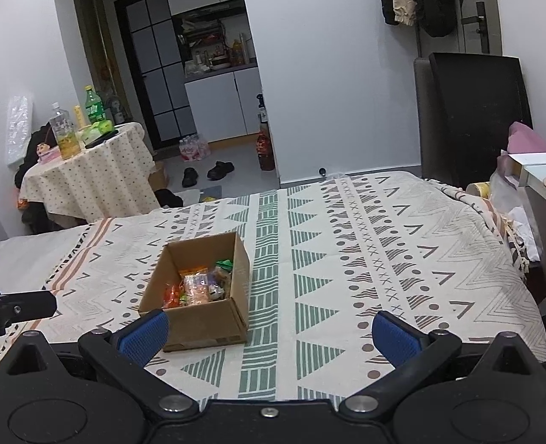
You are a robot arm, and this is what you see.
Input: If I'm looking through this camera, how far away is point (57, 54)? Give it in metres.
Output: 1.455 metres
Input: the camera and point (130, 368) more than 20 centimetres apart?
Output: No
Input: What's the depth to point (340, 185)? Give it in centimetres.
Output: 89.8 centimetres
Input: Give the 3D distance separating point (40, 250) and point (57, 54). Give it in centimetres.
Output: 137.5 centimetres
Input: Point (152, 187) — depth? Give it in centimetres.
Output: 232.2 centimetres
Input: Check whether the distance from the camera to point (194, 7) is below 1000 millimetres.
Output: No
